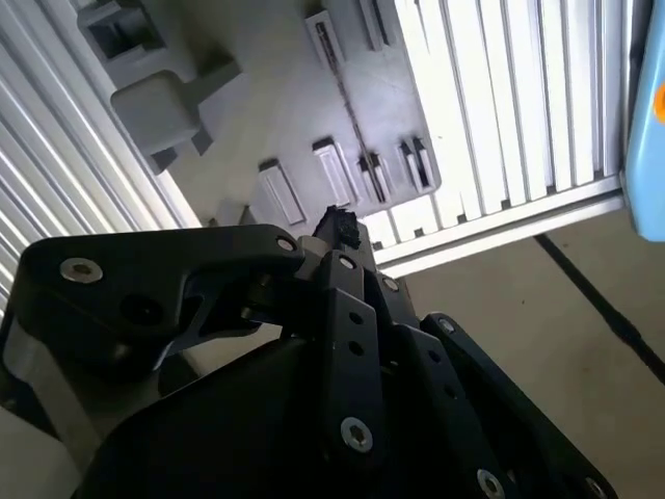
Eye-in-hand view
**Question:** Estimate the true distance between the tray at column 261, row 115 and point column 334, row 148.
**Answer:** Around 0.060 metres.

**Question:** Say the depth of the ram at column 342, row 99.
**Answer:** Around 0.307 metres.

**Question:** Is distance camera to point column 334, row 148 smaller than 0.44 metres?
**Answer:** Yes.

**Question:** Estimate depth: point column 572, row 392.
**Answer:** Around 1.695 metres.

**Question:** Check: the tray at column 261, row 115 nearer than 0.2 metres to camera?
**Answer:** No.

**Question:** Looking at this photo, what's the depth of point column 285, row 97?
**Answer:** Around 0.306 metres.

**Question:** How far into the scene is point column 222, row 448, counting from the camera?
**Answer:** Around 0.059 metres.

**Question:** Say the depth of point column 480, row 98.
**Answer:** Around 0.316 metres.

